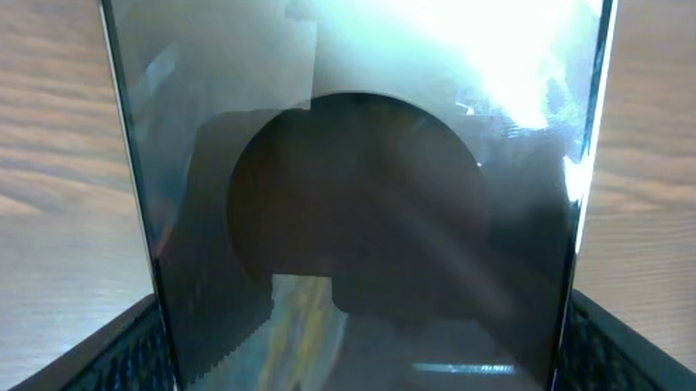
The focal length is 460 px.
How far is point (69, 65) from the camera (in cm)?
25.1
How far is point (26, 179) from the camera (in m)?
0.239
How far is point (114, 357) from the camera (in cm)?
6.8
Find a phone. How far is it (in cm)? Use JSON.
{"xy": [359, 47], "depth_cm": 7.1}
